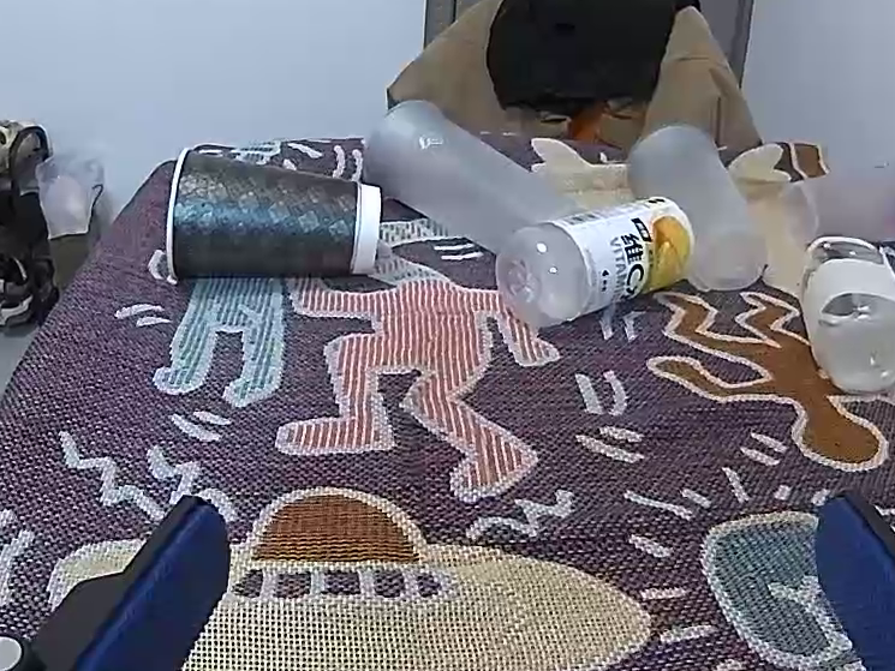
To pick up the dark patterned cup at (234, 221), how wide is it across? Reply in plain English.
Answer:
A grasp on the dark patterned cup at (234, 221) requires a jaw opening of about 7.0 centimeters.
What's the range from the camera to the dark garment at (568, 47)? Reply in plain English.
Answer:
The dark garment at (568, 47) appears at a camera distance of 112.0 centimeters.
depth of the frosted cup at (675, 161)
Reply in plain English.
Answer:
In this image, the depth of the frosted cup at (675, 161) is roughly 58.5 centimeters.
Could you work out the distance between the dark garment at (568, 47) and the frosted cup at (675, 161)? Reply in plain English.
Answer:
The real-world distance between the dark garment at (568, 47) and the frosted cup at (675, 161) is approximately 60.7 centimeters.
